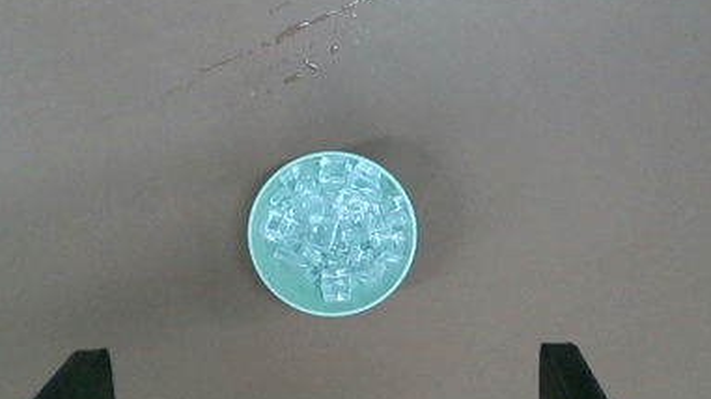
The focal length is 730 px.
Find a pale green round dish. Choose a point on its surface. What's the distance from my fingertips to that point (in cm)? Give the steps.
Where the fingertips would meet: at (327, 358), depth ≈ 16.4 cm
Pale green round dish: at (286, 284), depth ≈ 58.5 cm
Ahead = object depth − fingertip depth = 58.5 − 16.4 = 42.1 cm
Right of the fingertips ≈ -6.1 cm
Down from the fingertips ≈ 9.3 cm
Straight-line distance = √(ahead² + right² + down²) = √(42.1² + (-6.1)² + 9.3²) = 43.5 cm
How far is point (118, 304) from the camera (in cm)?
63.0
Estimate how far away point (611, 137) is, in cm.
62.5
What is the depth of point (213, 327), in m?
0.633
